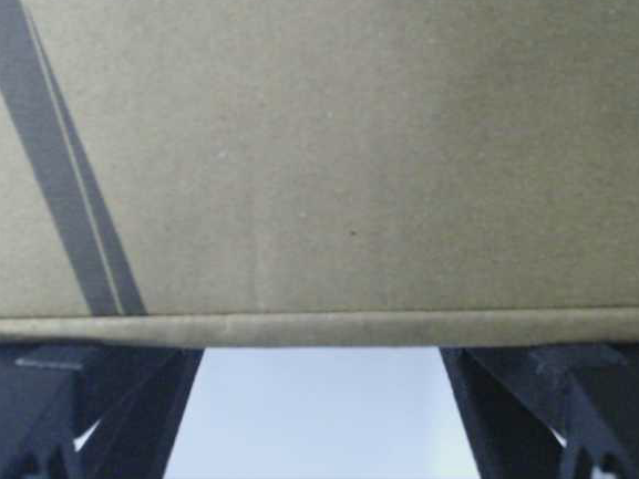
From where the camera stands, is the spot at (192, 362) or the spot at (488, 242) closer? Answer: the spot at (488, 242)
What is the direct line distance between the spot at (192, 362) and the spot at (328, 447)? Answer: approx. 18.0 cm
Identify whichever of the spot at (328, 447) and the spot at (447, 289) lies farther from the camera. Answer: the spot at (328, 447)
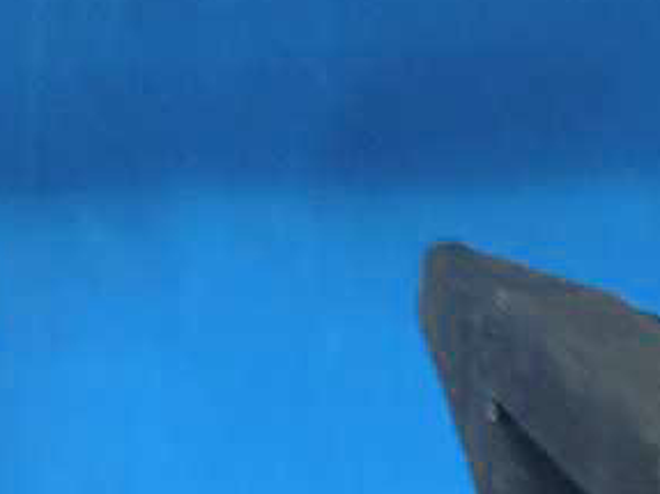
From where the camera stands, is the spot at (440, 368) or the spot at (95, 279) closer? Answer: the spot at (440, 368)
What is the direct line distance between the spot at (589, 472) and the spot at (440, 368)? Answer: approx. 4.5 cm
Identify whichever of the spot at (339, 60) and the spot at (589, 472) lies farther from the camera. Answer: the spot at (339, 60)
